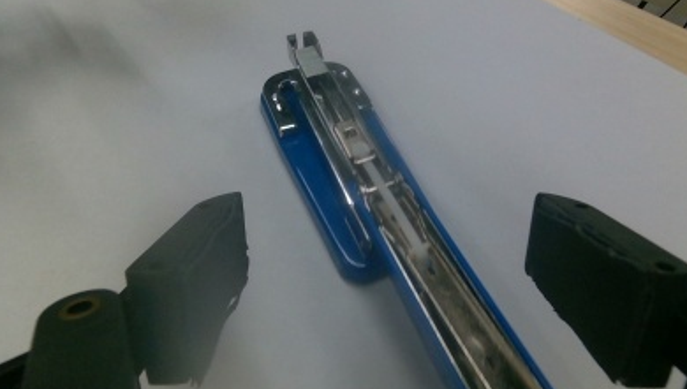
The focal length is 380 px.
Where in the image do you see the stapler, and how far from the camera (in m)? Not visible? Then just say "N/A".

402,234, 0.14 m

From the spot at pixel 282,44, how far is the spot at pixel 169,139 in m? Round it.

0.11

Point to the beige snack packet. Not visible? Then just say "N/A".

N/A

